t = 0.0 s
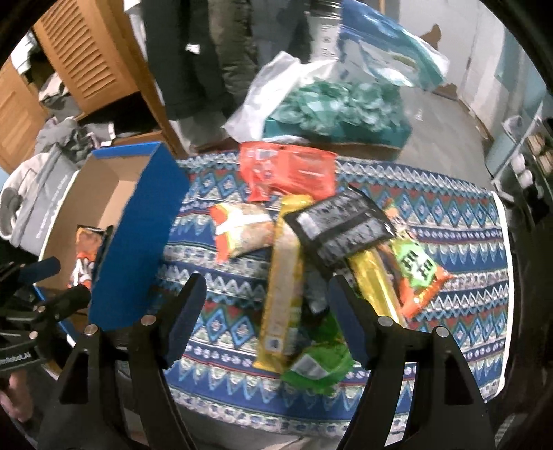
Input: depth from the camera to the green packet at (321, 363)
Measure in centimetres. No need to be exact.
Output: 18
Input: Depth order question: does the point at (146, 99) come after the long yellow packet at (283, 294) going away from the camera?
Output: yes
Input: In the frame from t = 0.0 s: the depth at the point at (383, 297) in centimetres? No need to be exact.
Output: 21
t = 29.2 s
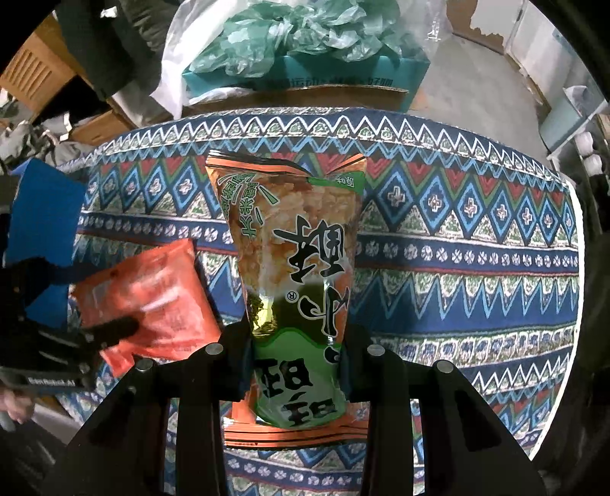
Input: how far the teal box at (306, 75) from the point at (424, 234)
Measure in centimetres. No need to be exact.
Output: 25
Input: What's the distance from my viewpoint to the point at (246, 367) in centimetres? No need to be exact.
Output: 7
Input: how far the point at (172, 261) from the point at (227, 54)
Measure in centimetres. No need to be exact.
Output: 22
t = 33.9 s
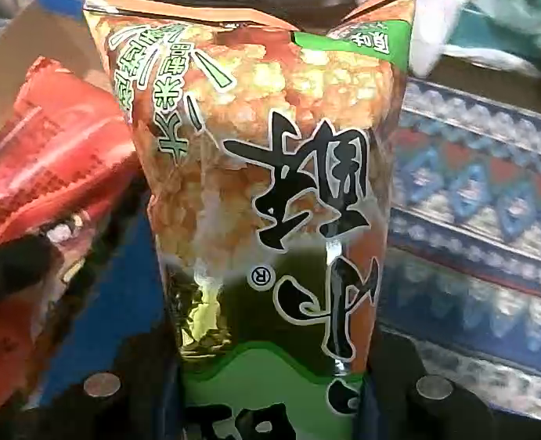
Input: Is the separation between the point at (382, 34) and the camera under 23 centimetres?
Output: yes
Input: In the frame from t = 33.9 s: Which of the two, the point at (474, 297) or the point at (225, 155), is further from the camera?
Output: point at (474, 297)
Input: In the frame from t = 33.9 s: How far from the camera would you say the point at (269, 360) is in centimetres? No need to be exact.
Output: 8
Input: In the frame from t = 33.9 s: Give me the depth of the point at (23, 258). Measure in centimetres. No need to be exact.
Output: 16
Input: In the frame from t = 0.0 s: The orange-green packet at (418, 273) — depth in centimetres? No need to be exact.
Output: 20
